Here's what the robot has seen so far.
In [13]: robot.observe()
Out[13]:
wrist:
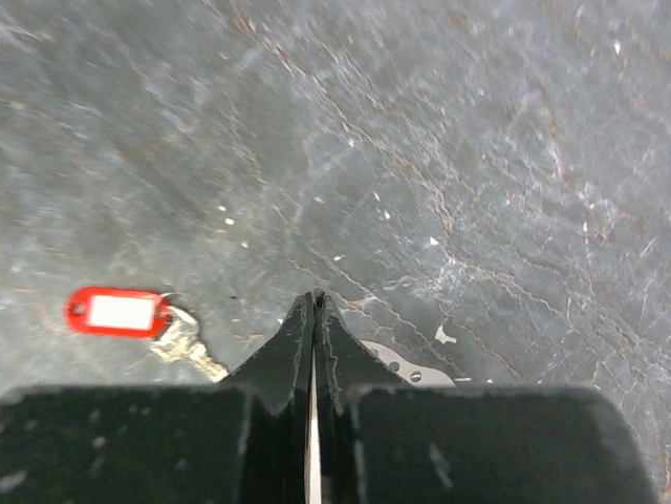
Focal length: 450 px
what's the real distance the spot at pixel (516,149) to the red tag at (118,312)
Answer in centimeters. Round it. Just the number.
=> 21
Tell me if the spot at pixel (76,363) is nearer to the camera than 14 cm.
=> no
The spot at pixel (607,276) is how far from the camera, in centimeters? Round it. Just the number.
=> 23
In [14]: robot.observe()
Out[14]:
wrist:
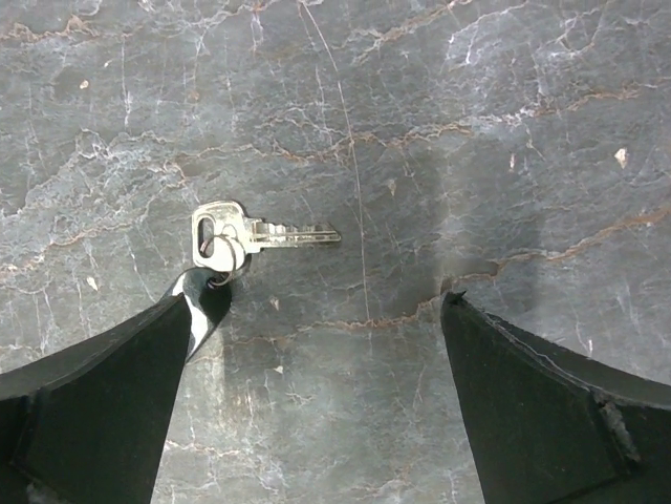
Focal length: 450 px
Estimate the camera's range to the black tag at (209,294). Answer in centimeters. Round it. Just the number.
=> 16
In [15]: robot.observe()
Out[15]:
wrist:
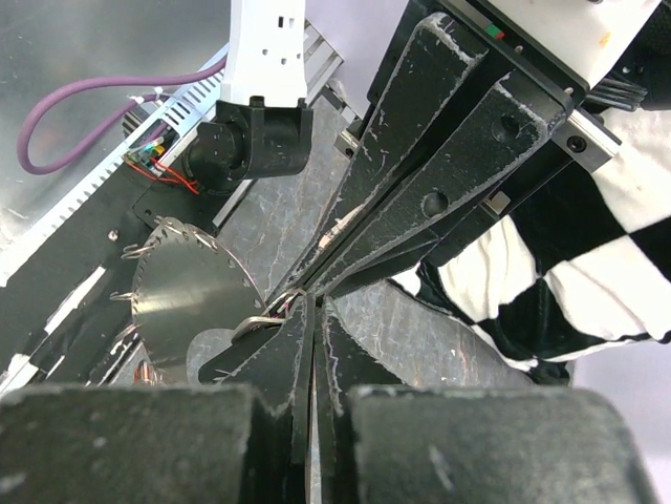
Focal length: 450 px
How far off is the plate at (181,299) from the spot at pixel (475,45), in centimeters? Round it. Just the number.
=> 15
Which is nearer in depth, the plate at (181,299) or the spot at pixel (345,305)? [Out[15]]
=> plate at (181,299)
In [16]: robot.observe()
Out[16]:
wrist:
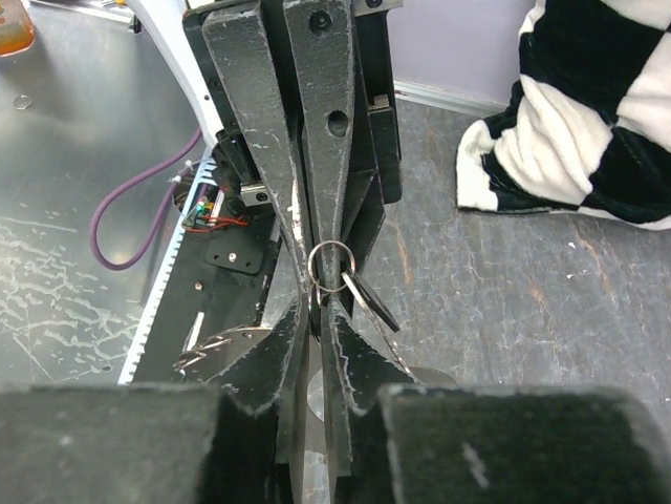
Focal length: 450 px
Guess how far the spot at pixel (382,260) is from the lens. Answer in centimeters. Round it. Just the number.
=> 58
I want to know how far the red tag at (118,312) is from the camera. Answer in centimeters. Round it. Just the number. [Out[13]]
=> 21
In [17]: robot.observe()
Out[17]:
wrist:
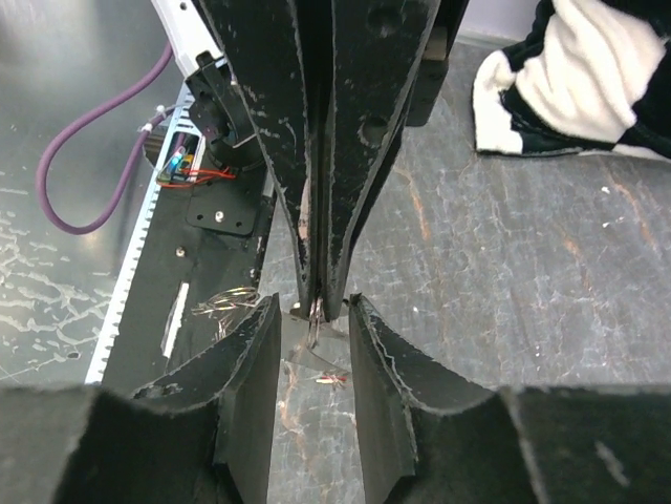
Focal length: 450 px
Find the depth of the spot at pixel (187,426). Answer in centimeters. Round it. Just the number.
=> 4
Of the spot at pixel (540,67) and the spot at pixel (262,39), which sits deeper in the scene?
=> spot at pixel (540,67)
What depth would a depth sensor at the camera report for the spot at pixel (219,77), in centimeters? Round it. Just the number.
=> 35
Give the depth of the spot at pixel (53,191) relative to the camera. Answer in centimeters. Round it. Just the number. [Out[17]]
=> 45
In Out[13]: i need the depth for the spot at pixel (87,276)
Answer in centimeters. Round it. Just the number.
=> 21
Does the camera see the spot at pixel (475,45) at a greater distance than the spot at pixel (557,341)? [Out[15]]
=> no
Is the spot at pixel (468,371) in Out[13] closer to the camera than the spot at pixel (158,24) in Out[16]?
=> yes
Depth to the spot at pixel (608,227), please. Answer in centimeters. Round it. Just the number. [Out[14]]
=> 15
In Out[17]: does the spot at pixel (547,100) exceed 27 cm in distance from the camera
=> yes
